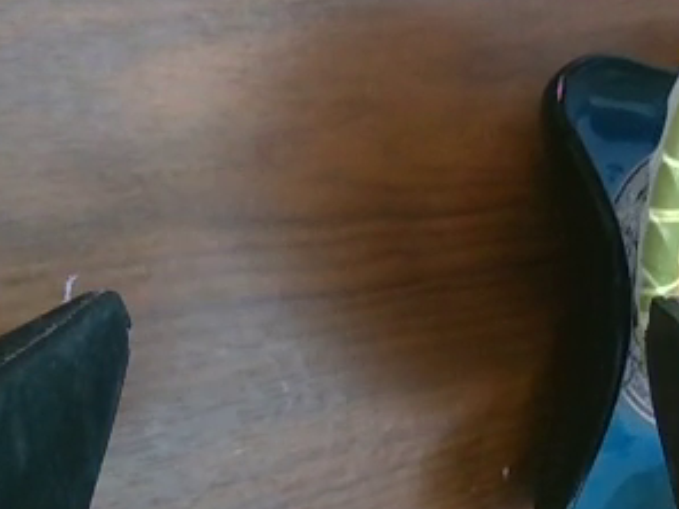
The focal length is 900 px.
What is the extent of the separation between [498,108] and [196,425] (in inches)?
4.95

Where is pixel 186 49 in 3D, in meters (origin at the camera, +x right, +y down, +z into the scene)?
(-0.037, -0.051, 0.221)

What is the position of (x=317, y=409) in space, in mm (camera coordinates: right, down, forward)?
(-5, 40, 243)

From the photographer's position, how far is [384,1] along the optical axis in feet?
0.810

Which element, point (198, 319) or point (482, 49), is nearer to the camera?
point (198, 319)

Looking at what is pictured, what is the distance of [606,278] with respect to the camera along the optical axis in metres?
0.244

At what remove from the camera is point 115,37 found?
21.3cm

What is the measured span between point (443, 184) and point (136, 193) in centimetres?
8.9

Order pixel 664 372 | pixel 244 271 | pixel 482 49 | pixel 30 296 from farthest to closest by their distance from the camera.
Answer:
1. pixel 482 49
2. pixel 244 271
3. pixel 30 296
4. pixel 664 372

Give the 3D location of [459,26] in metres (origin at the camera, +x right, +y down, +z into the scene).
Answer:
(0.036, -0.068, 0.259)

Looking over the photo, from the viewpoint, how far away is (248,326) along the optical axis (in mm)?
233

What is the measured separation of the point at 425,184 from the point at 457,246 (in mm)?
21

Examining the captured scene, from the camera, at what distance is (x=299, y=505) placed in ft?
0.792

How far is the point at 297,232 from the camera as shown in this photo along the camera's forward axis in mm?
238

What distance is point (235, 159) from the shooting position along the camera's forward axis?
22.9 centimetres

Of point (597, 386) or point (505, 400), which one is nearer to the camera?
point (597, 386)

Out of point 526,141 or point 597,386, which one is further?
point 526,141

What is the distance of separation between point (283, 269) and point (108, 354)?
9.2cm

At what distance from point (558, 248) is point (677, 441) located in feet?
0.507

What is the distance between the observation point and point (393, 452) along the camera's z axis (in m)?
0.254

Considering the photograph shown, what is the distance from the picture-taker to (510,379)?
273 mm

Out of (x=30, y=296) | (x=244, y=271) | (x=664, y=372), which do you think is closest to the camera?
(x=664, y=372)

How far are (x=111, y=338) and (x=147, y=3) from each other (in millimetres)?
101
